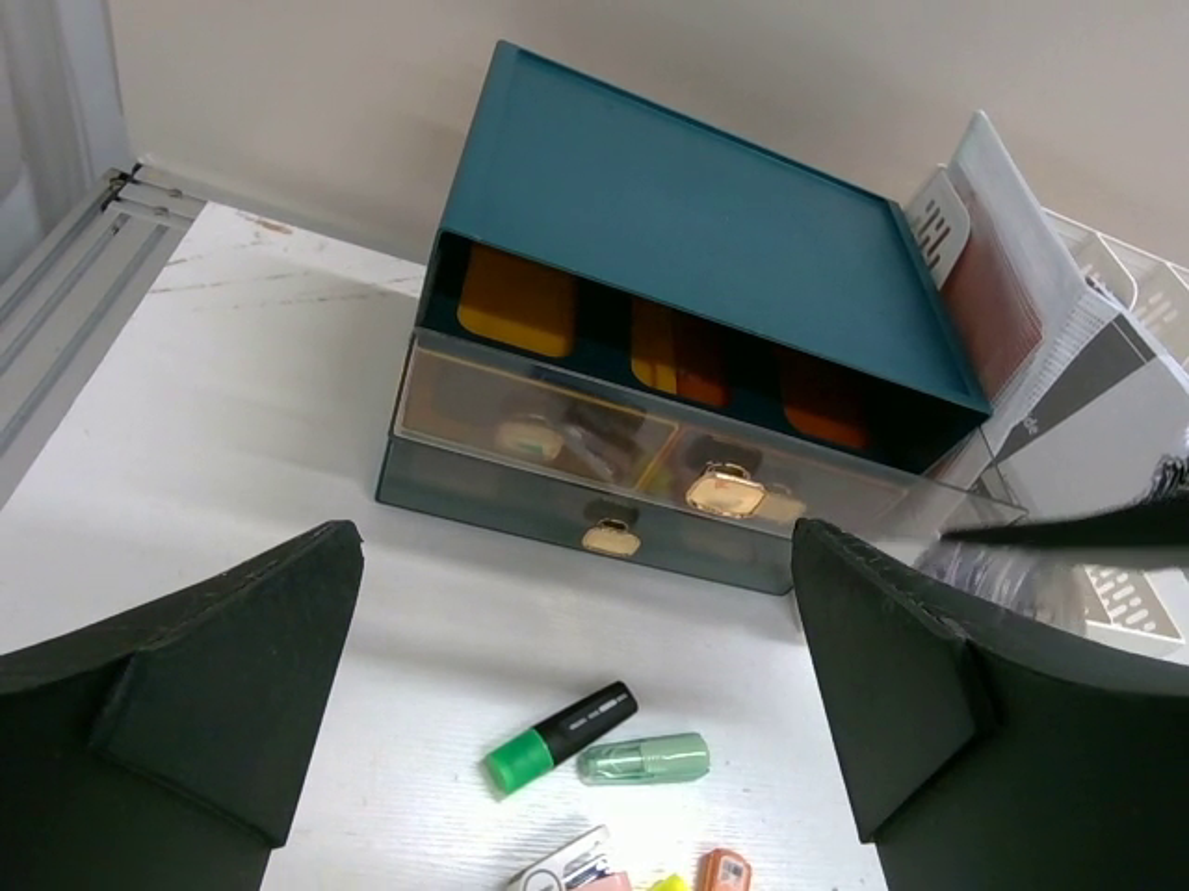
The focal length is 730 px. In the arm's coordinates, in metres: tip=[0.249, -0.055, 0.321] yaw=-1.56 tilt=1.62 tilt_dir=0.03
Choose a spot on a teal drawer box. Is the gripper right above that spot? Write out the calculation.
Teal drawer box: at (794, 335)
Where the gripper would land: (371, 872)
Gap right in the picture: about 0.148 m
Gap up in the picture: about 0.221 m
Picture right, in the arm's axes = (cos(yaw), sin(yaw)) = (cos(-1.56), sin(-1.56)) = (0.011, -1.000)
Picture up, in the arm's axes = (-sin(yaw), cos(yaw)) = (1.000, 0.011)
Move = gap right * picture right + gap up * picture up = 0.148 * (0.011, -1.000) + 0.221 * (1.000, 0.011) = (0.223, -0.146) m
New position = tip + move = (0.249, -0.055) + (0.223, -0.146) = (0.472, -0.201) m
Length of the move = sqrt(0.223^2 + (-0.146)^2) = 0.267 m
Lined up (within 0.02 m)? 0.267 >= 0.02, so no
